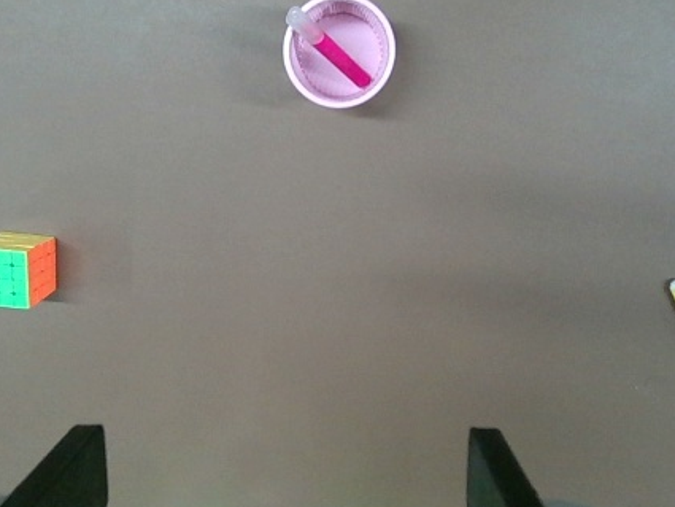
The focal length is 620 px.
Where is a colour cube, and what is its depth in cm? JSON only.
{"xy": [11, 266], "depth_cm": 58.5}
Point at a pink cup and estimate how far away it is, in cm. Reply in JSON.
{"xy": [354, 23], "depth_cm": 55.1}
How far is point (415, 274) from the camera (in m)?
0.627
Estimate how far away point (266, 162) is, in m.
0.606
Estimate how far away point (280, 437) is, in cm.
67.9
